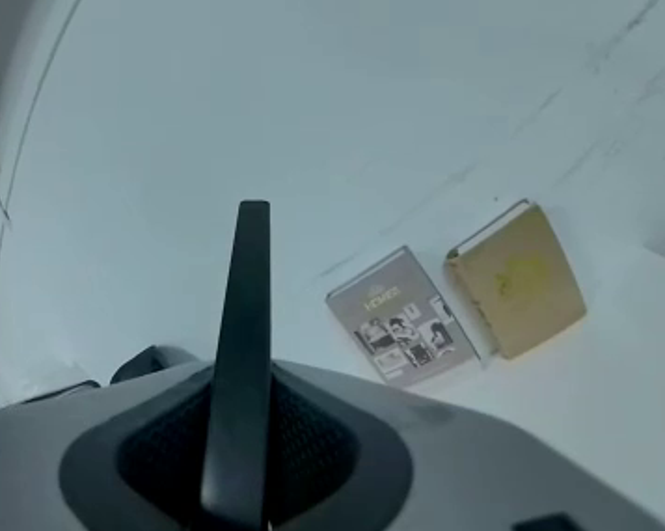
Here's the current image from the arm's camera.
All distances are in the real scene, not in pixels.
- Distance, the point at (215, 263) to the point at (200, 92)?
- 381 millimetres
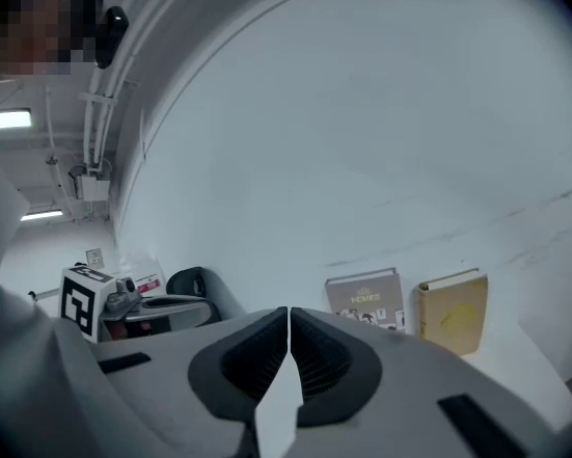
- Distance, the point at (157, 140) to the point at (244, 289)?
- 1206 millimetres
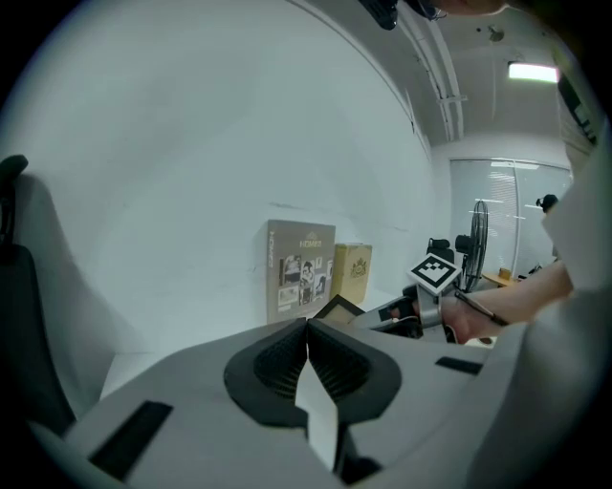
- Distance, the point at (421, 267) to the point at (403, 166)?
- 897 millimetres
